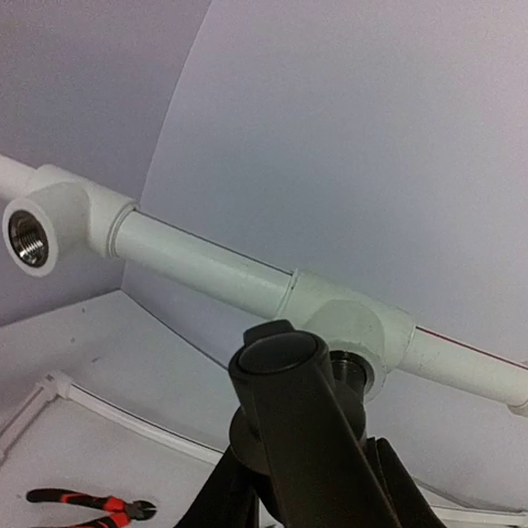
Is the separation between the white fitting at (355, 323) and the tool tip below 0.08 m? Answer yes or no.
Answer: Yes
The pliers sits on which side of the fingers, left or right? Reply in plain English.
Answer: My answer: left.
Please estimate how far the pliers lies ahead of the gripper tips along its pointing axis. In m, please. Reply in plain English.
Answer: 0.118 m along the approach axis.
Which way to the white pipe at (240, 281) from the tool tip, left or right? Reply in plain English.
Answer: Pretty sure it's left.
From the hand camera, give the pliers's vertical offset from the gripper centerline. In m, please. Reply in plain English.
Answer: Shift 0.323 m down to line up.
